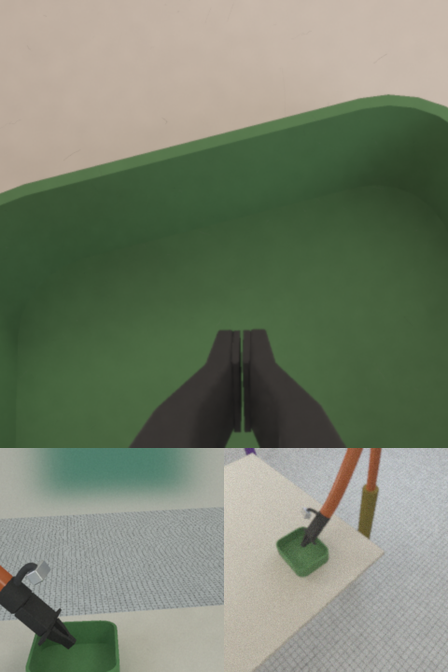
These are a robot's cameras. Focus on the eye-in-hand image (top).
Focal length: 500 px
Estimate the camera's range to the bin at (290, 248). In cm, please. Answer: Looks like 21.5 centimeters.
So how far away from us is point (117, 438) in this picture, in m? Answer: It's about 0.188 meters away.
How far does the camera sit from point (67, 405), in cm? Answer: I'd estimate 19.7 centimeters.
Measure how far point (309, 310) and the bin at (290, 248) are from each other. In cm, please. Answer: ~3.0 centimeters
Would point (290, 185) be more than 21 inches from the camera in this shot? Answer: No.
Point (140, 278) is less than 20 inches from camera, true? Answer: Yes.
